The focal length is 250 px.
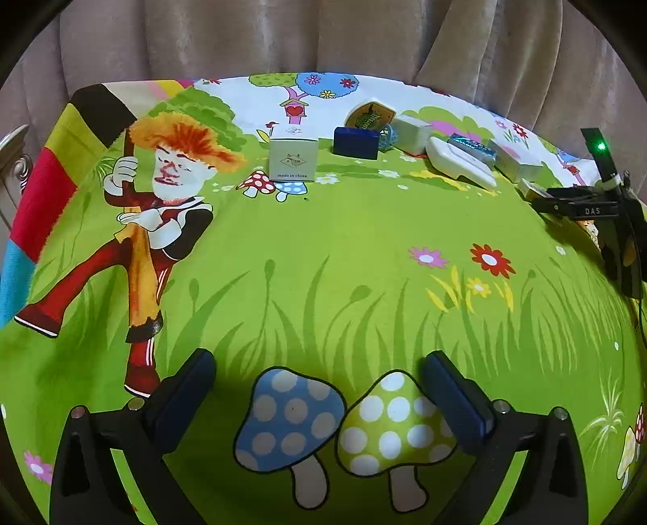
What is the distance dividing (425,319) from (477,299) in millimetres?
44

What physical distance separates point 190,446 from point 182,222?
0.154m

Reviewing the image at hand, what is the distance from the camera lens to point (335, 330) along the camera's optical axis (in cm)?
12.3

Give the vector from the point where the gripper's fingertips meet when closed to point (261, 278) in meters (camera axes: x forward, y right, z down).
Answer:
(0.012, -0.033, -0.035)

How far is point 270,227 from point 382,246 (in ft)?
0.253

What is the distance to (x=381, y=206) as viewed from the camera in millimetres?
187

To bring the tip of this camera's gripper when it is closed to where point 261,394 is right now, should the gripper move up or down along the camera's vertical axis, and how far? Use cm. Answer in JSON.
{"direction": "down", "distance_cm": 1.8}

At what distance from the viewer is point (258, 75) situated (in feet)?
1.004

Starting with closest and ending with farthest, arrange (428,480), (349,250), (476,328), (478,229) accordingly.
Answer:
(428,480)
(476,328)
(349,250)
(478,229)

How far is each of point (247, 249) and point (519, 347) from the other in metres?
0.185

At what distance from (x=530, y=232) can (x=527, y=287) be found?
0.286ft

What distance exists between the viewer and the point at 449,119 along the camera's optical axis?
306 millimetres

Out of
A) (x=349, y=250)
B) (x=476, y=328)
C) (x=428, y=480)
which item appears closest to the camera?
(x=428, y=480)

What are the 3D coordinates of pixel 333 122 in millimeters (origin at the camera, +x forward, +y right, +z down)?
(293, 19, -213)

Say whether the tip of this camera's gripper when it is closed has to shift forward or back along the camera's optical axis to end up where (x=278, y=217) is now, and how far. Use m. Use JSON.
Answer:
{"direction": "forward", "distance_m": 0.045}

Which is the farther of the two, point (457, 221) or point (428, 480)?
point (457, 221)

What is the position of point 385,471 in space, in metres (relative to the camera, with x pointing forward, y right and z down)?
(0.079, 0.028, 0.081)

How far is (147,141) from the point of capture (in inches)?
6.29

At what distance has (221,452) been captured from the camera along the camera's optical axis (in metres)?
0.083

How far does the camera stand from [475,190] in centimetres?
21.7

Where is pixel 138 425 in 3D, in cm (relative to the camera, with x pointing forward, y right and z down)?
(5.1, -5.5, 4.5)

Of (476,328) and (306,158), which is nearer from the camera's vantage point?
(476,328)

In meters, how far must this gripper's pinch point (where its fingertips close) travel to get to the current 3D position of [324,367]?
0.021

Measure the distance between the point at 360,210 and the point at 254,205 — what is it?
0.269 ft

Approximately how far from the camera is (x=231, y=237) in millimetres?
163

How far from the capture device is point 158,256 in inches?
5.85

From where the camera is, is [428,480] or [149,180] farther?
[149,180]
